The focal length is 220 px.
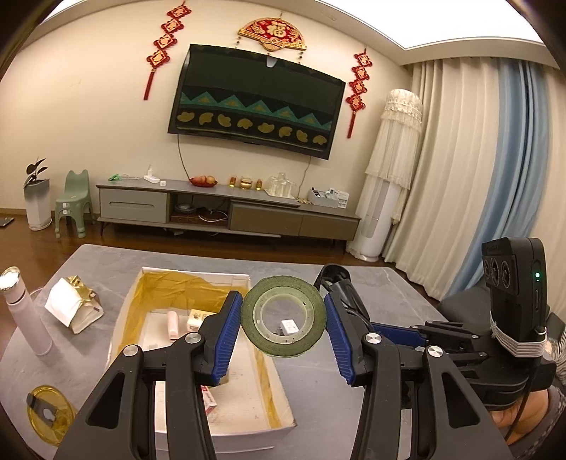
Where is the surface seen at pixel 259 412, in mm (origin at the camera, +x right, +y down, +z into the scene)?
(-38, 279, 268)

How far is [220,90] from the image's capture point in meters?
1.366

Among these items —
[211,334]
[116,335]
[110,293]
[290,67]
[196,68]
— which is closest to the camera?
[211,334]

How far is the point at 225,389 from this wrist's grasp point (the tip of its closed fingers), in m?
0.290

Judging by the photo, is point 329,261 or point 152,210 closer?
point 152,210

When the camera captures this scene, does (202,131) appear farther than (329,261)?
No

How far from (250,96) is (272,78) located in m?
0.249

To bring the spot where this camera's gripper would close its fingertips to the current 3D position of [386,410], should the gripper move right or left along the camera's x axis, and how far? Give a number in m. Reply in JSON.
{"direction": "right", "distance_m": 0.030}

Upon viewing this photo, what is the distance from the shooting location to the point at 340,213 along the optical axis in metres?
1.946

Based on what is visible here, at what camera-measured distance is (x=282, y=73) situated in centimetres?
142.9

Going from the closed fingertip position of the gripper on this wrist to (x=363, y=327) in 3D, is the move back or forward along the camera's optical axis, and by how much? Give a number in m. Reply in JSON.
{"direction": "back", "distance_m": 0.043}

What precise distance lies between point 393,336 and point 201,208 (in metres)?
1.794

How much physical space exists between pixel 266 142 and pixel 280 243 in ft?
3.008

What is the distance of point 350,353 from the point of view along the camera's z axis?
0.072 metres

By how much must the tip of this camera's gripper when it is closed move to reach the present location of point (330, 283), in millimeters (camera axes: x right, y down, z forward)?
(38, 1, 39)

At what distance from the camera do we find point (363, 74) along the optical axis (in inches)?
66.07

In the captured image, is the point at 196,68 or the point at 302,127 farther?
the point at 302,127

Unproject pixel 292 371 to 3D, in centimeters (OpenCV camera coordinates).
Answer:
(1.8, 25.3, 36.6)

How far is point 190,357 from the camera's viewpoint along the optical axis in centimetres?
6.6

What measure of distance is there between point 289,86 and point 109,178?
168.9 centimetres

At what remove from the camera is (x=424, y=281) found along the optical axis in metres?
1.716

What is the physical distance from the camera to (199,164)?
66.13 inches

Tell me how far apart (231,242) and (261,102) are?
1.218m

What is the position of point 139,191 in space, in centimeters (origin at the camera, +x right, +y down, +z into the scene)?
(-104.5, -35.3, 131.5)

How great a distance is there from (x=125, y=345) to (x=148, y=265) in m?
0.362

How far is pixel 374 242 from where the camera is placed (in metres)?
2.030

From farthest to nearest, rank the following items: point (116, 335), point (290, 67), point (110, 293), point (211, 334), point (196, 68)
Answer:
point (290, 67) → point (196, 68) → point (110, 293) → point (116, 335) → point (211, 334)
